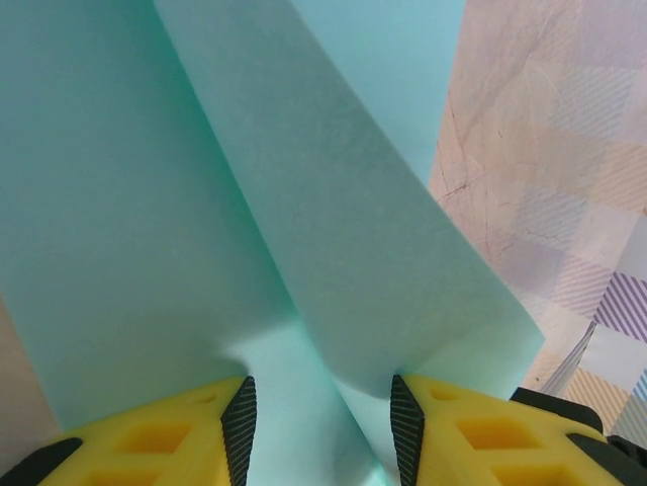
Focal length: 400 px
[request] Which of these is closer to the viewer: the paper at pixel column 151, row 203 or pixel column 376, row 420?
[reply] Of the paper at pixel column 151, row 203 and pixel column 376, row 420, nearest the camera position is the paper at pixel column 151, row 203.
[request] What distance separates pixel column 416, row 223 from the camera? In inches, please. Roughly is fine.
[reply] Along the camera's viewing axis, pixel column 416, row 223 is 3 in out.
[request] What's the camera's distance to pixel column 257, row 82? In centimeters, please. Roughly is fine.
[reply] The camera sees pixel column 257, row 82 at a depth of 6 cm.
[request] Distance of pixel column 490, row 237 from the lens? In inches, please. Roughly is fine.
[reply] Pixel column 490, row 237 appears at a camera distance of 6 in.
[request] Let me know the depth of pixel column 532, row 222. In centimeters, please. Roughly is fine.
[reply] Pixel column 532, row 222 sits 19 cm from the camera.
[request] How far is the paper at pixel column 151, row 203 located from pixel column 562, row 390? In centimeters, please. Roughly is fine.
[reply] The paper at pixel column 151, row 203 and pixel column 562, row 390 sit about 70 cm from each other.
